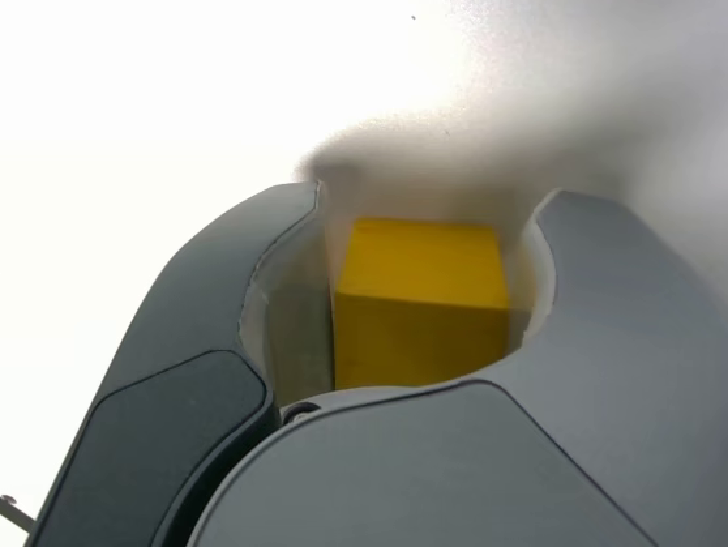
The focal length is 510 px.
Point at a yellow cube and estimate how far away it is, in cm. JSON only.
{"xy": [422, 293], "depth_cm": 11.9}
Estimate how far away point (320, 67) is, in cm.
13.1
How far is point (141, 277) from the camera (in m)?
0.184
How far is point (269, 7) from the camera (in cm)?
12.6
